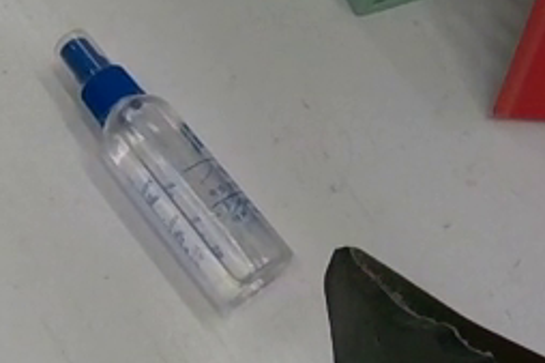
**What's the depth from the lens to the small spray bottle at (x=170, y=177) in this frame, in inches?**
13.2in

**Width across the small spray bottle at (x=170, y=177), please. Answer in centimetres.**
3.7cm

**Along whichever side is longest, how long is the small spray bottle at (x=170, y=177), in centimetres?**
13.2cm

